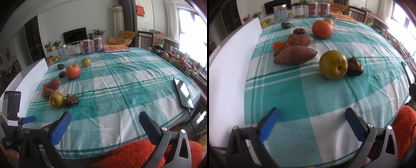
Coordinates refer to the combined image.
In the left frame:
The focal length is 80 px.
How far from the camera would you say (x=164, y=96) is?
208 millimetres

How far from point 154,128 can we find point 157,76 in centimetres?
30.4

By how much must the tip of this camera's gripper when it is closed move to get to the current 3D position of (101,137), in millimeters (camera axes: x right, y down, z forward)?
(-8, 65, 17)

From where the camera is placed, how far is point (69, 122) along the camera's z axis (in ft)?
0.327

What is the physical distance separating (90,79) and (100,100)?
0.119 meters

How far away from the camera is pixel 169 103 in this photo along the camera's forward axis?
0.184 m

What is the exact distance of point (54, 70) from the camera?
17.28 inches

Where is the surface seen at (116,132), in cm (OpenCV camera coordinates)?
(2.6, 9.4, 15.1)

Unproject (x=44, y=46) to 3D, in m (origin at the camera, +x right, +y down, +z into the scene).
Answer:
(-2.308, -1.641, 2.049)

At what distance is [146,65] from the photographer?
0.374 meters

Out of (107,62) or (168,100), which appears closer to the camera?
(168,100)

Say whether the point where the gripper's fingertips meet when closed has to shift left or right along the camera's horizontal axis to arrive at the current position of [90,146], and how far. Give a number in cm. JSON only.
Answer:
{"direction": "left", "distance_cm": 3.0}

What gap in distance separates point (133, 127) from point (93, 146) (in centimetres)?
9.6

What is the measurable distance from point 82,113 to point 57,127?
5.13 inches

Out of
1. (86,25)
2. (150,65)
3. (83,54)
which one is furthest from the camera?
(86,25)

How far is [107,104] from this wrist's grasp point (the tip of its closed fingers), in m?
0.083

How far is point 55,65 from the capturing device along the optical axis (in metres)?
0.505

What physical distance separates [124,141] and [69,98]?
17.7 centimetres

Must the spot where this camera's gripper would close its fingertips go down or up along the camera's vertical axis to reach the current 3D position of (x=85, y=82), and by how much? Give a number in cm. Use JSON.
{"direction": "up", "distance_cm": 5.9}

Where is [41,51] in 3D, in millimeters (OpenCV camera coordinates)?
(-2434, -1484, 2108)

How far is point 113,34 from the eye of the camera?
2.465m

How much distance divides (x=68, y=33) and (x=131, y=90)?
3.036 metres

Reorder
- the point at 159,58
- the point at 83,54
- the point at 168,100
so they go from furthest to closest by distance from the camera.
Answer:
the point at 83,54 > the point at 159,58 > the point at 168,100

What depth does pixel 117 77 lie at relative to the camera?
0.308 meters

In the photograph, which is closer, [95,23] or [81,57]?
[81,57]

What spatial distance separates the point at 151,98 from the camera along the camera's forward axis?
0.210 meters

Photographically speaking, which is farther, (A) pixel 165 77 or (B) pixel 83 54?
(B) pixel 83 54
